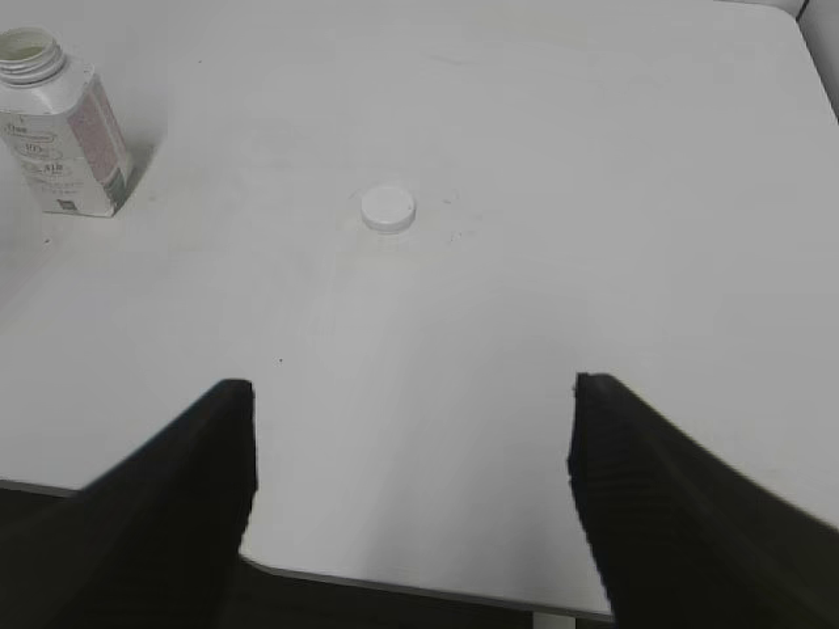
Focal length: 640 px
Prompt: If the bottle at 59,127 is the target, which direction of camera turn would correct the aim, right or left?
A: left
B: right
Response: A: left

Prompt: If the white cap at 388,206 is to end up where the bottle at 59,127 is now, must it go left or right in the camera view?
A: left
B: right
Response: A: left

